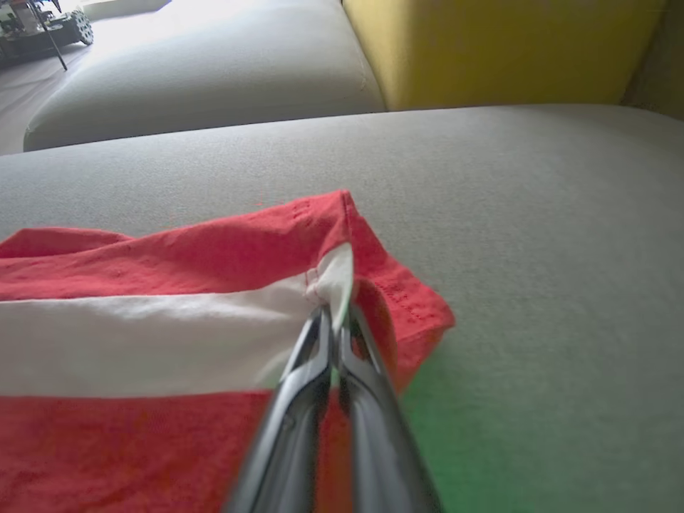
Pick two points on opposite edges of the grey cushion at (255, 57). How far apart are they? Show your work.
Physical size ≈ 49.6 cm
Edge pixels: (70, 78), (359, 46)
Size in pixels = √((359 − 70)² + (78 − 46)²) = 291 px
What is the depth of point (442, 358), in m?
0.15
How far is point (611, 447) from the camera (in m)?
0.13
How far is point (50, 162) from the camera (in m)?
0.32
